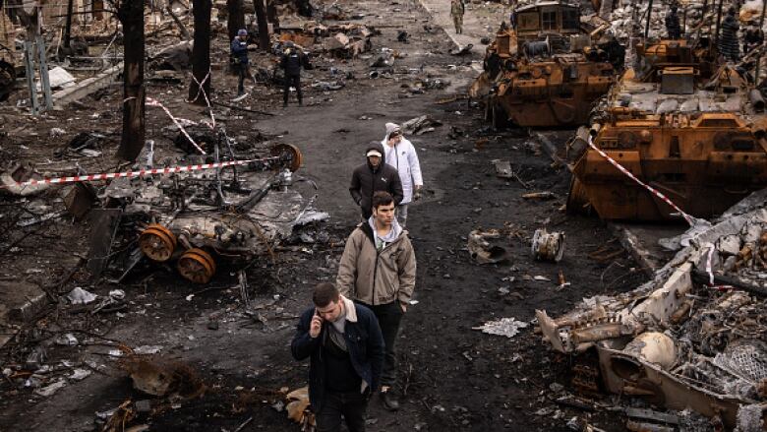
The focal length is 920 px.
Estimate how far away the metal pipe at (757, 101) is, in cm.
1172.7
